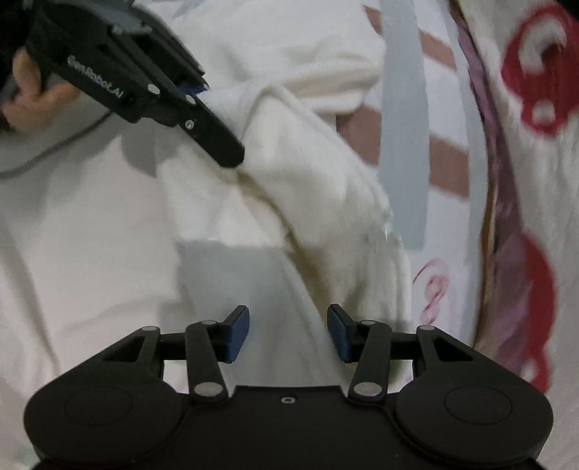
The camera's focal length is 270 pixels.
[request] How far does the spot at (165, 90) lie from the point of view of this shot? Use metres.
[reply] 0.110 metres
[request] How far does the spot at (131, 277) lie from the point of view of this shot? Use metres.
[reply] 0.197 metres
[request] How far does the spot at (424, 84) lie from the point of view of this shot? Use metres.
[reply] 0.258 metres
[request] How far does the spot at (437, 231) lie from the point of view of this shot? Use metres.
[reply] 0.254 metres
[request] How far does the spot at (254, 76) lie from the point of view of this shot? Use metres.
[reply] 0.210 metres
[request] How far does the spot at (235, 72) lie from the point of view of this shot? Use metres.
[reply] 0.209 metres
